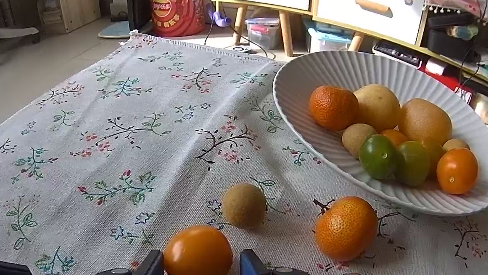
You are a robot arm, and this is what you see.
After rotating the image 180 degrees, would the tan round fruit located at x=243, y=204 be shown lower than the smooth orange fruit located at x=198, y=256? Yes
Moving rightward in the image from the tan round fruit located at x=243, y=204, is the gripper heading toward or away from the rough mandarin located at x=346, y=228? Toward
Which side of the rough mandarin located at x=346, y=228 is the inner side, facing the tan round fruit located at x=243, y=204, in the image, right or left? Left
